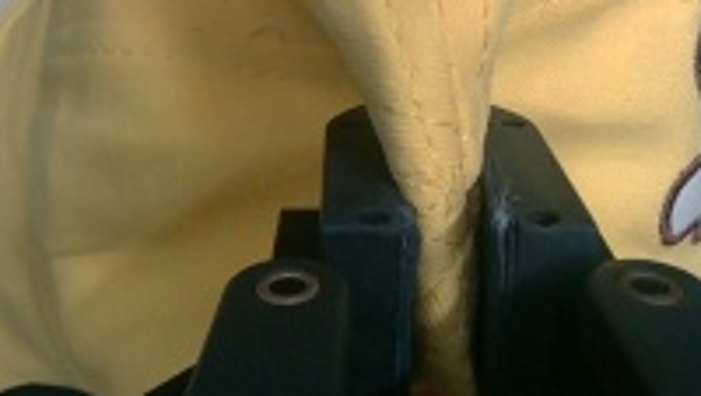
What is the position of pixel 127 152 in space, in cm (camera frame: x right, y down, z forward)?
(-4.0, -0.8, 13.8)

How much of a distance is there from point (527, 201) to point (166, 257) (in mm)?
83

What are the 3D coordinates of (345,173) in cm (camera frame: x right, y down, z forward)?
(-0.1, -0.3, 9.2)

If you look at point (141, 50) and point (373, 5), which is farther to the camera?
point (141, 50)

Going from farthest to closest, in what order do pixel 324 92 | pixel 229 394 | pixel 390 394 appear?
pixel 324 92 > pixel 390 394 > pixel 229 394

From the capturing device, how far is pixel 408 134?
0.088 metres

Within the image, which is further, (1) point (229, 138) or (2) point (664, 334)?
(1) point (229, 138)

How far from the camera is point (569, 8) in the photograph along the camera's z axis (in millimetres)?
133

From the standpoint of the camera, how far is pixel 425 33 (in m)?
0.089

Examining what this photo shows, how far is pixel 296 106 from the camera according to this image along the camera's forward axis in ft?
0.419

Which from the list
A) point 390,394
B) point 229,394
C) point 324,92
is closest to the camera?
point 229,394

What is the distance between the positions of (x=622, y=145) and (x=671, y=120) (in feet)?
0.039

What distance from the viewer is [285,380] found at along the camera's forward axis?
6.3 cm

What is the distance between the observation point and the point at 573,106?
0.446ft

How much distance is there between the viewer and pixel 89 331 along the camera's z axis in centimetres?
15.6

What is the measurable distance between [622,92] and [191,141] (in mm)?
79

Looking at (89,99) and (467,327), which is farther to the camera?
(89,99)

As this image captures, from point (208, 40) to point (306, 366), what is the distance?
3.18 inches

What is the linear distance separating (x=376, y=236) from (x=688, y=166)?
9.1cm

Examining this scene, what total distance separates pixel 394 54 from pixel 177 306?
0.077m

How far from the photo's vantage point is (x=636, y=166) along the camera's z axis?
0.141 metres

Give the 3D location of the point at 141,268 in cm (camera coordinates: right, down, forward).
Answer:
(-4.0, 1.3, 14.9)

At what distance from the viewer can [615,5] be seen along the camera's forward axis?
0.135 metres
